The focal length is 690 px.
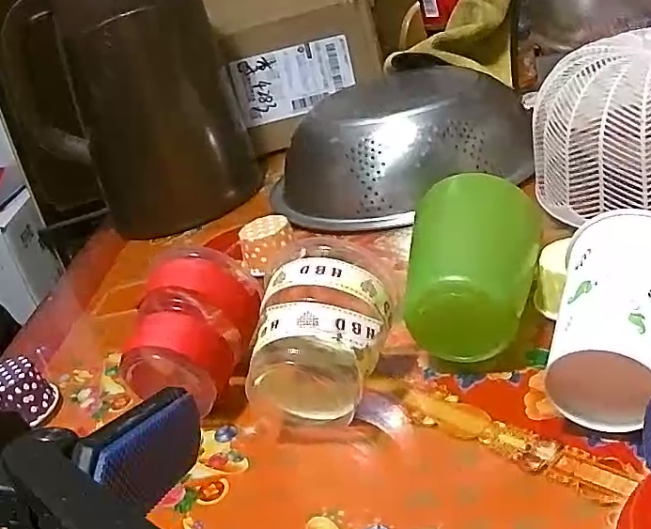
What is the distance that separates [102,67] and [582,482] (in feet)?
1.64

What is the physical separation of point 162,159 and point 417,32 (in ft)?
1.07

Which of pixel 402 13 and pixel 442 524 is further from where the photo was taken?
pixel 402 13

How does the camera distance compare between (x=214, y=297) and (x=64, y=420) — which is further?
(x=64, y=420)

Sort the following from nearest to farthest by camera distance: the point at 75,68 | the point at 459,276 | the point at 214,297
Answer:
the point at 459,276, the point at 214,297, the point at 75,68

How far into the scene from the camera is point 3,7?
112.4 cm

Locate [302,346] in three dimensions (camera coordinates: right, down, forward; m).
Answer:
(-0.011, 0.036, 0.306)

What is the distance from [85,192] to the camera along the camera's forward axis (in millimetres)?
1288

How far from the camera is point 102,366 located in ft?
1.46

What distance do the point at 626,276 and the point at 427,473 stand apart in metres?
0.12

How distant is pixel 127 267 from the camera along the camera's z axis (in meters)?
0.58

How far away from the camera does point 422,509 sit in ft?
0.89

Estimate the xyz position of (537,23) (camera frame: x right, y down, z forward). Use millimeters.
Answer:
(214, -247, 665)

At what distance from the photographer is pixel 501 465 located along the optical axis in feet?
0.91

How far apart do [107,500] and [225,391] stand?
30.8 cm

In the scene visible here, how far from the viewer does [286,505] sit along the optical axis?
0.970 ft

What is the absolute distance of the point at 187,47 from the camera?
58.4cm

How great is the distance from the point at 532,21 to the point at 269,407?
504 millimetres

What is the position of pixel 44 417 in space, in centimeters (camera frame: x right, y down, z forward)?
(-17.4, 9.4, 40.0)

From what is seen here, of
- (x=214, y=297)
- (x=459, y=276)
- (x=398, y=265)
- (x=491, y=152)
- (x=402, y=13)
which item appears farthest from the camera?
(x=402, y=13)

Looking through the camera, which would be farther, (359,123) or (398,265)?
(359,123)

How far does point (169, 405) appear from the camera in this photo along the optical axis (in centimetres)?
12.3

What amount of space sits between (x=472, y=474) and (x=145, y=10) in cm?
46.0
